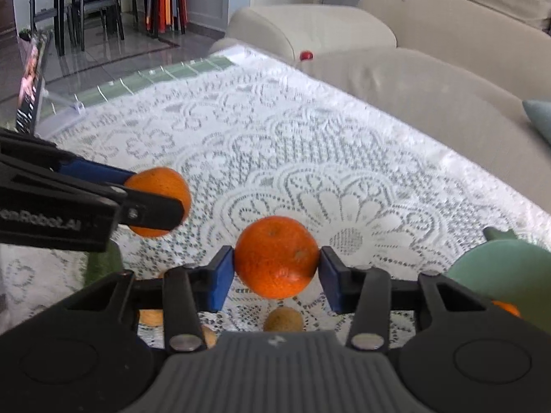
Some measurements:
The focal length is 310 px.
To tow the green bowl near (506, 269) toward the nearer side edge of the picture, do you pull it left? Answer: no
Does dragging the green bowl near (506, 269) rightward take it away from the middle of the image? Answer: yes
